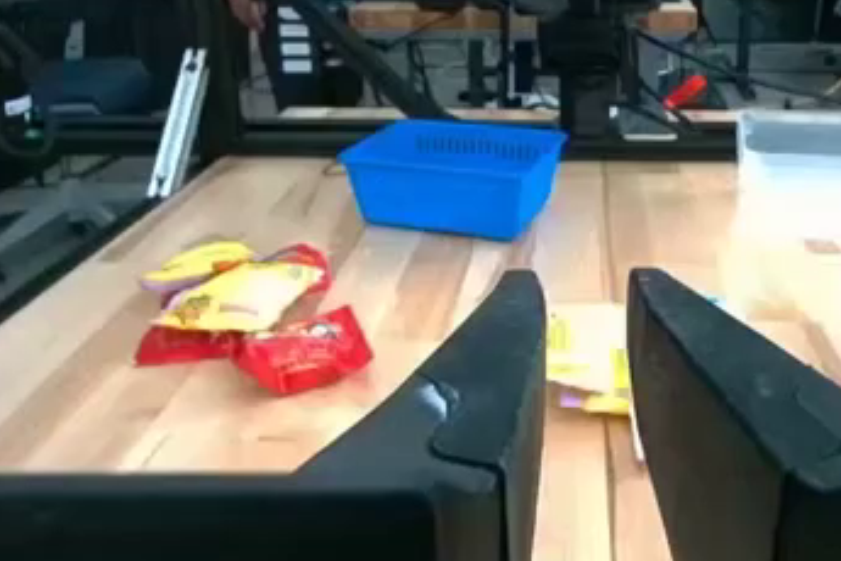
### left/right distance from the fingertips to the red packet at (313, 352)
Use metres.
Roughly 0.126 metres to the left.

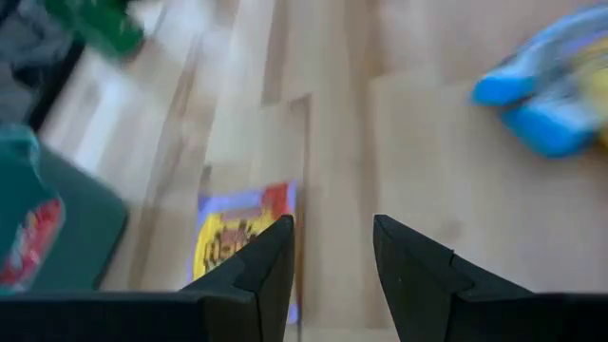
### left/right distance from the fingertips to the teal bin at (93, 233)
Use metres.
Roughly 0.158 metres to the left.

